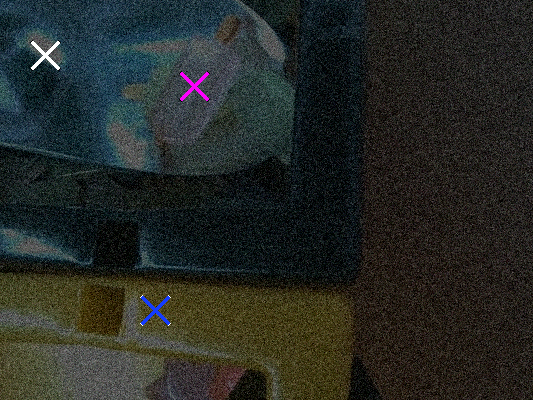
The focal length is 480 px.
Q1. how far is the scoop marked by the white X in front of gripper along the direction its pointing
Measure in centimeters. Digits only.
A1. 5.7

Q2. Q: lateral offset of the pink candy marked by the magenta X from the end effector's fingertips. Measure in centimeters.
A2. left by 2.7

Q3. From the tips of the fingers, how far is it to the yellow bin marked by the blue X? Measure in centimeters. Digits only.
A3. 4.0

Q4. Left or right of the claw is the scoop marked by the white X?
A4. left

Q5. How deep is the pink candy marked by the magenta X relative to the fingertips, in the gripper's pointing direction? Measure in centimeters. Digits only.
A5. 4.1

